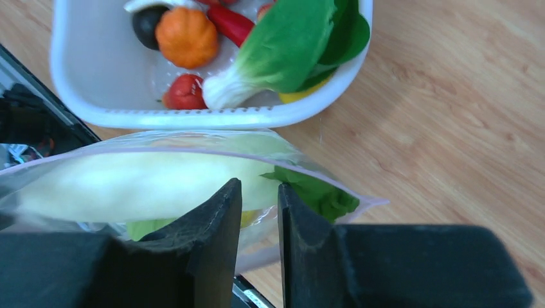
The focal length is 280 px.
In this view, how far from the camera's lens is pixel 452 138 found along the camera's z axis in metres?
0.34

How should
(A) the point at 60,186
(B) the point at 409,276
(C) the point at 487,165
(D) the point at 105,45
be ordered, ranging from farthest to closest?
1. (D) the point at 105,45
2. (C) the point at 487,165
3. (A) the point at 60,186
4. (B) the point at 409,276

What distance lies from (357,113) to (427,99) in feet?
0.29

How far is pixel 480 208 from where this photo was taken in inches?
13.18

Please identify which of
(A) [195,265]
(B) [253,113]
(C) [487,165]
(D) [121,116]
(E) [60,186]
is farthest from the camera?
(C) [487,165]

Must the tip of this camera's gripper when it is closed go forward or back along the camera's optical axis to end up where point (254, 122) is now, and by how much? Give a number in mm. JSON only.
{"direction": "forward", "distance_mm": 98}

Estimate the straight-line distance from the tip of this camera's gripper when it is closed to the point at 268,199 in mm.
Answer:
41

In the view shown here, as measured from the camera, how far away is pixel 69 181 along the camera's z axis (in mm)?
177

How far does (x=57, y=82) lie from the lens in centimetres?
30.4

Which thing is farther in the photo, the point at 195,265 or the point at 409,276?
the point at 195,265

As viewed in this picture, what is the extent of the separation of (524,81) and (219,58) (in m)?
0.39

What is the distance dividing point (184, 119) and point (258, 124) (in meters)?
0.07

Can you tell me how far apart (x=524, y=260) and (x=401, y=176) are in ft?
0.55

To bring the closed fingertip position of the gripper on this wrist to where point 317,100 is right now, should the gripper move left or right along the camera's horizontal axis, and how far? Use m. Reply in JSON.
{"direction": "right", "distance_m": 0.047}

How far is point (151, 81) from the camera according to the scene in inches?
16.92

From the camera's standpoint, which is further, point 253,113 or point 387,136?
point 387,136

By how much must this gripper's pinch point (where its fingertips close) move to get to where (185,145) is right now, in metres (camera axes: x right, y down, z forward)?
(-0.050, -0.023, 0.034)

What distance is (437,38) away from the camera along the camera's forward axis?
0.35 meters

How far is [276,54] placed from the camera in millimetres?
249

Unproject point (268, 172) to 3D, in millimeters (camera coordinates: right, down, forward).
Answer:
(0, 13, 182)

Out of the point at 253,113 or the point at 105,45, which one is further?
the point at 105,45

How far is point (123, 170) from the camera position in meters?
0.18

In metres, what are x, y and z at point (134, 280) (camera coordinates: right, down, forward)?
(-0.022, 0.021, 0.044)

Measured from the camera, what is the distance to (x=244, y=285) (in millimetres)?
405

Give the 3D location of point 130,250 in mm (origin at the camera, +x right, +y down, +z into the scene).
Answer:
(-21, 15, 41)

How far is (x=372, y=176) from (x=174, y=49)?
311mm

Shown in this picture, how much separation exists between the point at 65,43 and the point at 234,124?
23.6 cm
